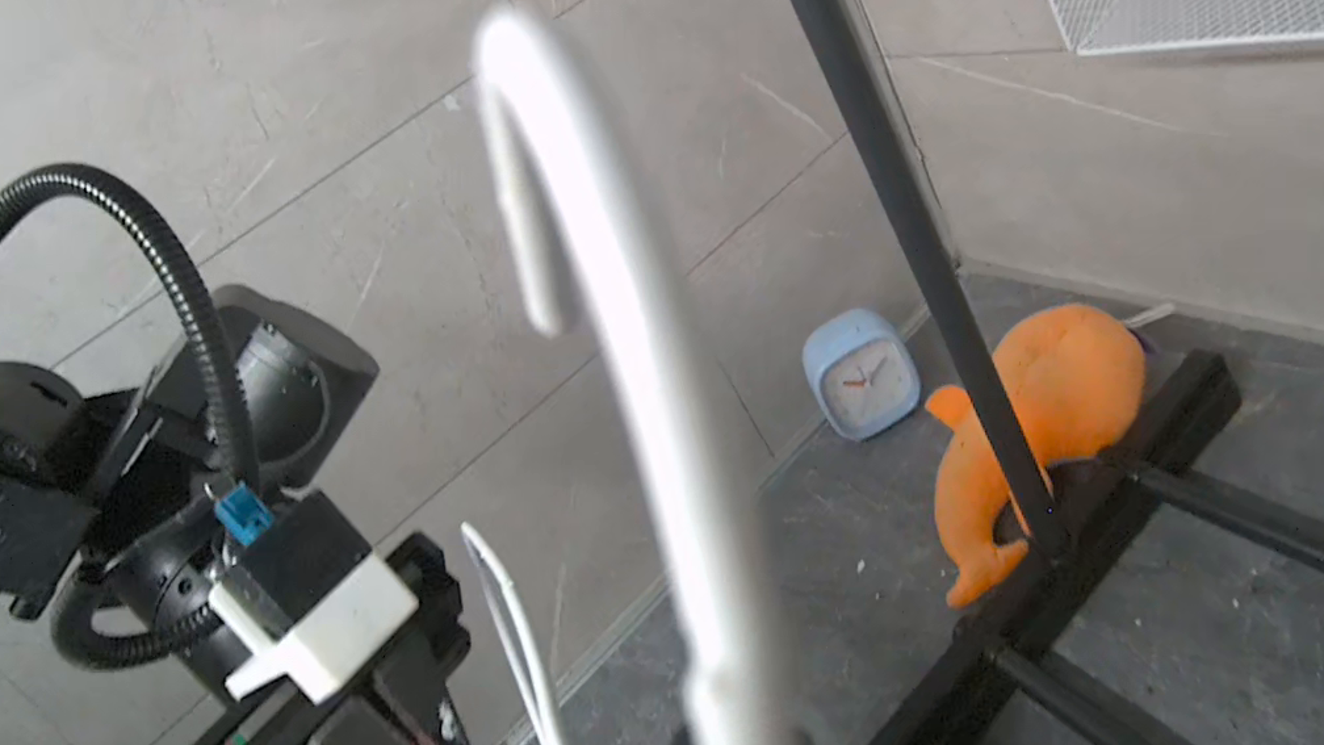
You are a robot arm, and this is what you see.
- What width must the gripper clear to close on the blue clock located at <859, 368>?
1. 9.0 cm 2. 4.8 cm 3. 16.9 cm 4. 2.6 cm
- 1
